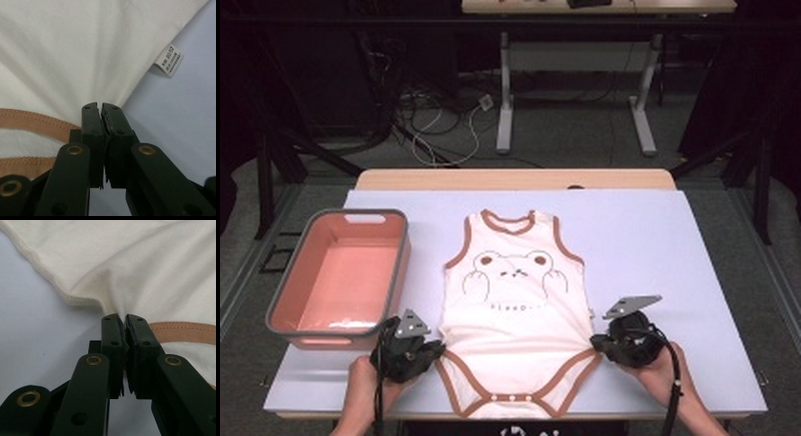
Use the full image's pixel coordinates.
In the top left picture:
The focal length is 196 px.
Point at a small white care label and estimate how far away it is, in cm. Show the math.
Position in the image: (168, 60)
Edge pixels: (161, 54), (177, 66)
Apparent span = sqrt((177 - 161)^2 + (66 - 54)^2) = 20 px
Physical span ≈ 1.4 cm
Distance = focal length * physical span / apparent span = 196 * 1.4 / 20 = 13.7 cm
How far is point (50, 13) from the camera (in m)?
0.158
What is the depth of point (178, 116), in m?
0.125
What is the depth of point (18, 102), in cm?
12.6
